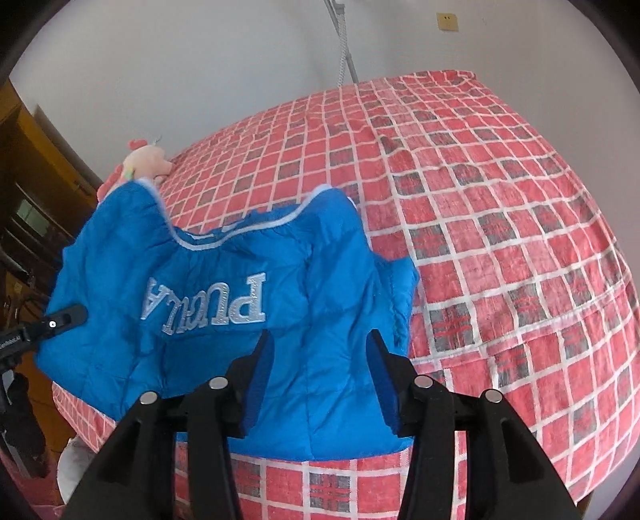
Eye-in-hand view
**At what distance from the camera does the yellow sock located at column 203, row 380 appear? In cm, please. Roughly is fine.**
This image doesn't seem to have a yellow sock in it.

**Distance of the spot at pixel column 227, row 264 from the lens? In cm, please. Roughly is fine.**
26 cm

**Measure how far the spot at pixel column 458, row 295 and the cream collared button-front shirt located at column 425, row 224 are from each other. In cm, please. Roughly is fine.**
This photo doesn't show any cream collared button-front shirt.

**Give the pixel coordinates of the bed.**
column 500, row 240

